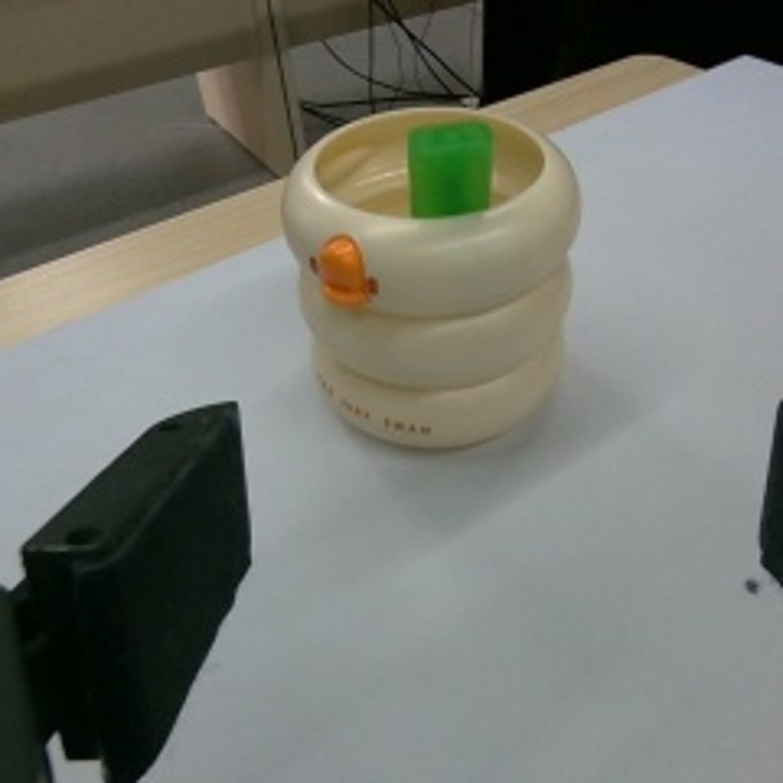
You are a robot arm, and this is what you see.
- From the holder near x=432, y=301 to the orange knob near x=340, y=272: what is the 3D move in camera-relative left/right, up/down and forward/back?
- Left 28 mm, up 8 mm, back 7 mm.
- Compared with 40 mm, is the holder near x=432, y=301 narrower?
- No.
